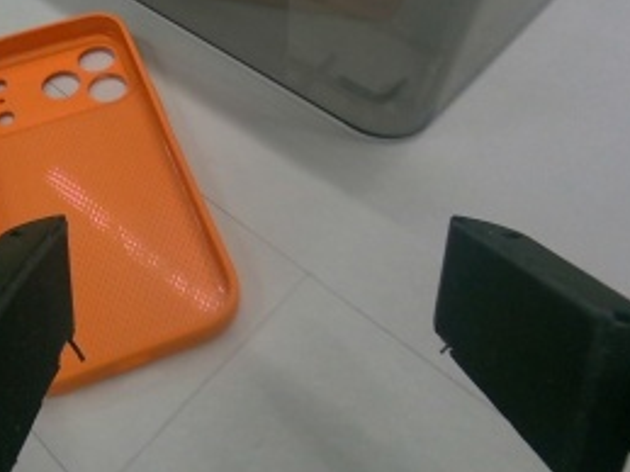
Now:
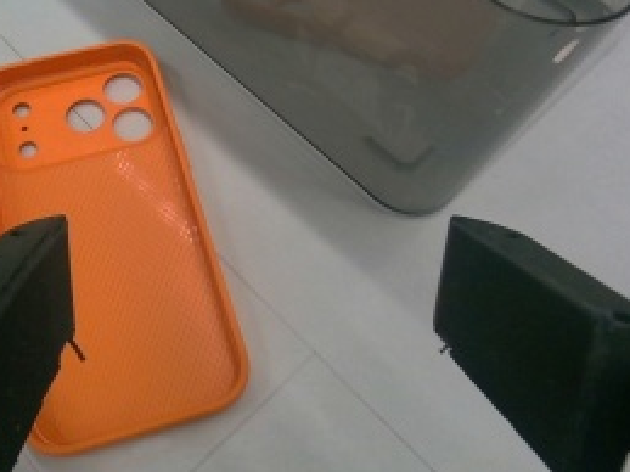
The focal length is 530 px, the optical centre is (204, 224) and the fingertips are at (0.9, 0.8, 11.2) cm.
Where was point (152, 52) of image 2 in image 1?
[123, 22]
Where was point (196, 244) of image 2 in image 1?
[180, 188]
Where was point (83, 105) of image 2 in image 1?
[59, 77]
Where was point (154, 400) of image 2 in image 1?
[144, 334]
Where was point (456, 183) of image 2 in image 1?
[432, 107]
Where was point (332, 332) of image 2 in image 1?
[324, 254]
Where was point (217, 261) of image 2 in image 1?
[203, 201]
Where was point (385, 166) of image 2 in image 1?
[362, 100]
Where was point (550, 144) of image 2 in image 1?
[523, 68]
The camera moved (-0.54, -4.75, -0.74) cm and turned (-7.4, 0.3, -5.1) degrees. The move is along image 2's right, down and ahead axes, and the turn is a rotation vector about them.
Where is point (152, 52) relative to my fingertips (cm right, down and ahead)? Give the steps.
Same point in image 1: (123, 22)
Lens distortion: small
With the camera's turn undone = (123, 22) rotated by (7.4, -0.3, 5.1) degrees = (138, -68)
Shift in y = -68 - 52 = -120 px
Pixels from centre = -68 - 224 = -292 px
Depth = (focal length * move down - pixels from centre * move ahead) / shift = (530 * (-4.75) - (-292) * (-0.74)) / (-120) = (-2517.5 - 216.08) / (-120) = -2733.58 / (-120) = 22.8 cm
Right of the camera = (x - centre x) * depth / focal length = (152 - 204) * 22.8 / 530 = -2.2 cm
Down from the camera = (y - centre y) * depth / focal length = (52 - 224) * 22.8 / 530 = -7.4 cm
Offset = (right, down, depth) - fingertips = (-2.2, -7.4, 22.8) - (0.9, 0.8, 11.2) = (-3.1, -8.2, 11.6) cm
Between the fingers? no
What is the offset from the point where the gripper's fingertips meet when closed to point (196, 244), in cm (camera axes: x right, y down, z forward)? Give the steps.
Same point in image 1: (180, 188)
Lens distortion: small
With the camera's turn undone = (180, 188) rotated by (7.4, -0.3, 5.1) degrees = (183, 116)
Shift in y = 116 - 244 = -128 px
Pixels from centre = 116 - 224 = -108 px
Depth = (focal length * move down - pixels from centre * move ahead) / shift = (530 * (-4.75) - (-108) * (-0.74)) / (-128) = (-2517.5 - 79.92) / (-128) = -2597.42 / (-128) = 20.3 cm
Right of the camera = (x - centre x) * depth / focal length = (196 - 204) * 20.3 / 530 = -0.3 cm
Down from the camera = (y - centre y) * depth / focal length = (244 - 224) * 20.3 / 530 = 0.8 cm
Offset = (right, down, depth) - fingertips = (-0.3, 0.8, 20.3) - (0.9, 0.8, 11.2) = (-1.2, 0.0, 9.1) cm
Between the fingers? no
